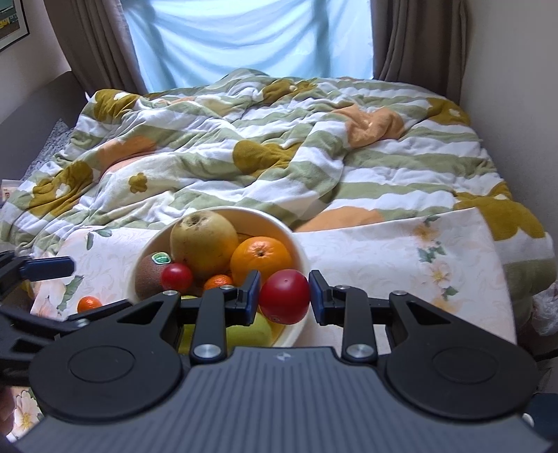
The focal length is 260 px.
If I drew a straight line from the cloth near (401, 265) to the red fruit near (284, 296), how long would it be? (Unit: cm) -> about 18.7 centimeters
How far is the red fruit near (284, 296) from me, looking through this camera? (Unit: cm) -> about 12.1 centimeters
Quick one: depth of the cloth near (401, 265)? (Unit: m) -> about 0.256 meters
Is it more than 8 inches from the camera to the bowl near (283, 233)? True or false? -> true
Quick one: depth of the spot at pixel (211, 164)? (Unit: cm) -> about 67.2 centimeters
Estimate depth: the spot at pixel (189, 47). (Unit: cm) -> about 116.6 centimeters
